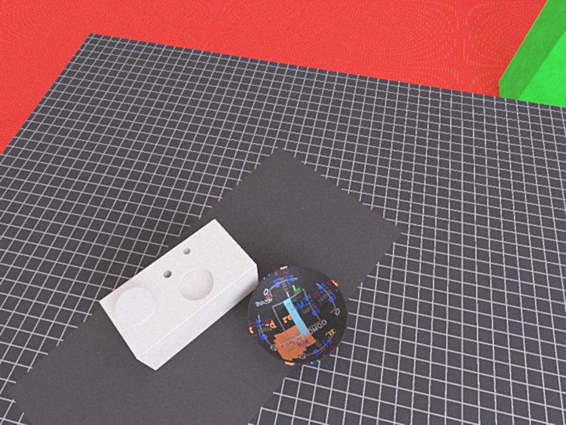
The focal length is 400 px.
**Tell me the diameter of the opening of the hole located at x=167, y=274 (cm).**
0.9

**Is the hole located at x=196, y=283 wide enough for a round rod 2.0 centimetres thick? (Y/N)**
Y.

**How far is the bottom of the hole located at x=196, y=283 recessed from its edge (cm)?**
0.6

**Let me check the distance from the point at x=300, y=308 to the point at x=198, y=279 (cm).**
12.3

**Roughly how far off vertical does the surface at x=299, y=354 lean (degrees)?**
42

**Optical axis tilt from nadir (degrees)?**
30

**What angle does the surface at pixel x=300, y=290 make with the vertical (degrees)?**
45

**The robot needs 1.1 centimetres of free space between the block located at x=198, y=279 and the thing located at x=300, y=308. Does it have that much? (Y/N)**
N.

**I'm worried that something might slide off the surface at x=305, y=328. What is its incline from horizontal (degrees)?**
0

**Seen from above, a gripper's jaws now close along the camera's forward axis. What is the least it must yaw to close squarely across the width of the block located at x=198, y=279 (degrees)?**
41

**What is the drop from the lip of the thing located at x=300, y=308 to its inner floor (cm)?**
3.3

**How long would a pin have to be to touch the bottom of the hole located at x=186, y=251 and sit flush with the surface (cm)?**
0.8

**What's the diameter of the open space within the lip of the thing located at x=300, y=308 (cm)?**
10.4

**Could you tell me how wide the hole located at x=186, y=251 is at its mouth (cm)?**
0.8

